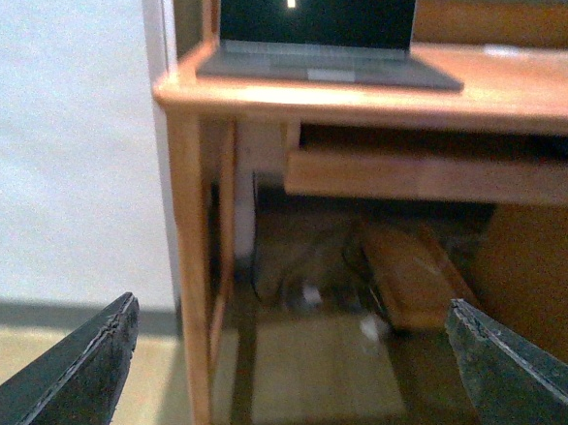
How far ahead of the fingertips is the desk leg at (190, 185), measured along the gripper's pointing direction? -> 35.0 cm.
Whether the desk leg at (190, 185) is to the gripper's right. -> No.
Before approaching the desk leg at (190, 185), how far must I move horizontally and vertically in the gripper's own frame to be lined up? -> Left by 8.8 cm, then down by 11.6 cm.
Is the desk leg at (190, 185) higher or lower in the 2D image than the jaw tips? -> Higher.
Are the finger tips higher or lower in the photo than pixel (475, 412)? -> Higher.
